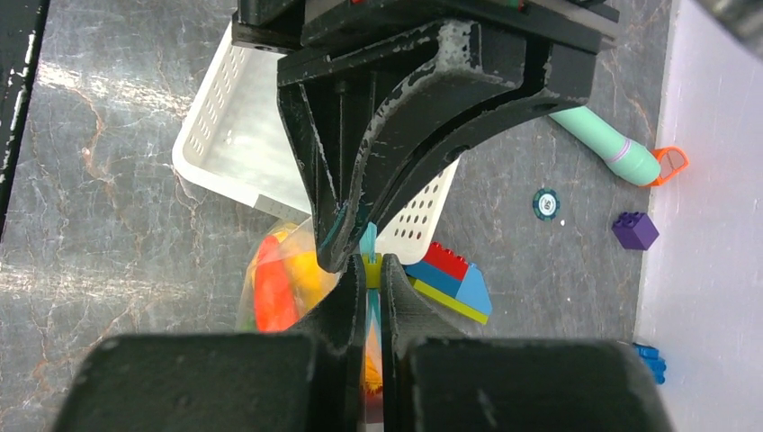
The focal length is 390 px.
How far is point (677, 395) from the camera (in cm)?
49.5
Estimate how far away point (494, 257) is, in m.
0.454
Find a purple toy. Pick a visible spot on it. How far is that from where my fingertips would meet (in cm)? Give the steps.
Where the fingertips would meet: pixel (375, 261), depth ≈ 15.0 cm
Purple toy: pixel (634, 229), depth ≈ 48.8 cm
Ahead = object depth - fingertip depth = 48.8 - 15.0 = 33.8 cm
Right of the fingertips ≈ 32.4 cm
Down from the fingertips ≈ -0.1 cm
Distance = √(ahead² + right² + down²) = √(33.8² + 32.4² + (-0.1)²) = 46.8 cm
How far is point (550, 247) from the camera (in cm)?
48.1
